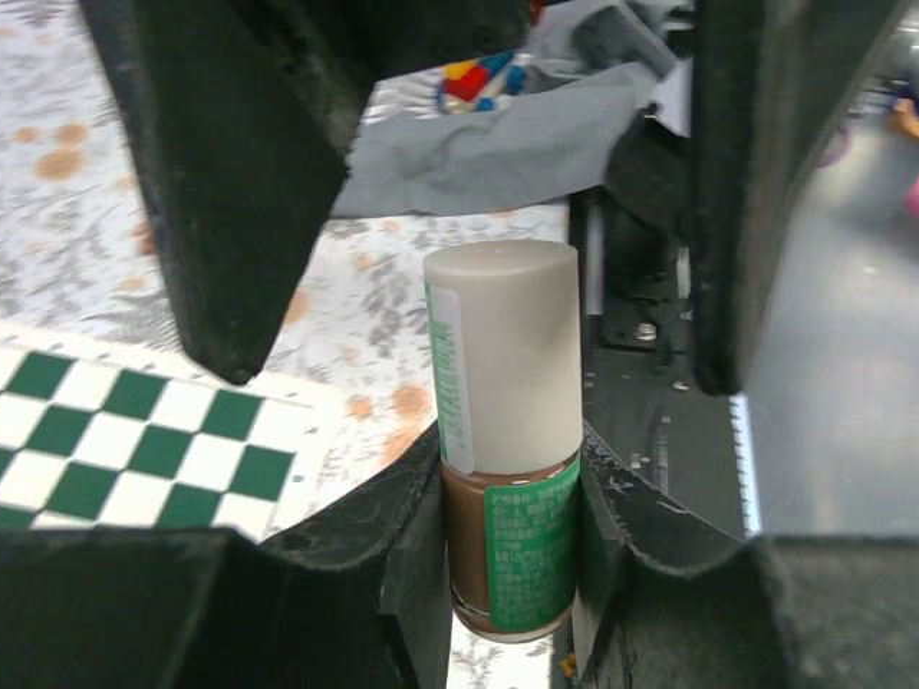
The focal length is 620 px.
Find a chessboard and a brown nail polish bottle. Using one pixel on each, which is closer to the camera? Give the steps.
Chessboard: pixel (81, 434), depth ~ 43.7 cm
Brown nail polish bottle: pixel (498, 283), depth ~ 8.3 cm
Depths: 8.3 < 43.7
Answer: brown nail polish bottle
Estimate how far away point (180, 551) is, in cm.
3.4
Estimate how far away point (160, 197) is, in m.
0.092
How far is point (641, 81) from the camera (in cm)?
57.2
